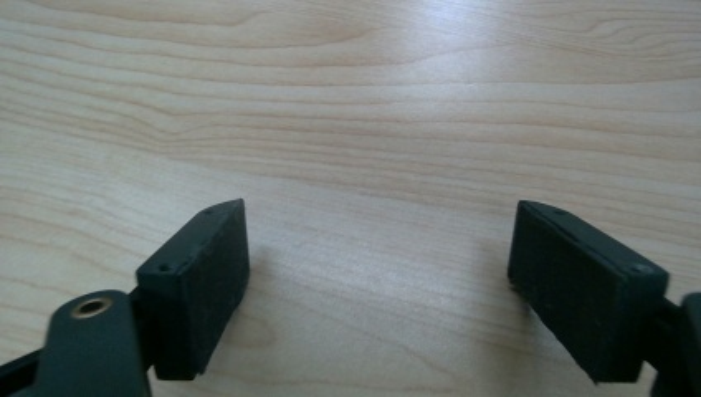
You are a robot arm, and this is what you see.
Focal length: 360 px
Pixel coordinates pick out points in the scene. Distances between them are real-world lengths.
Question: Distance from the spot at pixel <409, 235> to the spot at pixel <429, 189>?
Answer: Approximately 1.8 centimeters.

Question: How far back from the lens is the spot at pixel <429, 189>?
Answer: 11.7 centimeters, roughly.

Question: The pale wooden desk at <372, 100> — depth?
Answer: The pale wooden desk at <372, 100> sits about 13.7 centimeters away.

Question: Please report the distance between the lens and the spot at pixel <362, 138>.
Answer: 12.8 centimeters.

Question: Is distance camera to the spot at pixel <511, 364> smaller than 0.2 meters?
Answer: Yep

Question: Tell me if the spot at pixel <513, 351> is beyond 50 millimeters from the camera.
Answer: Yep

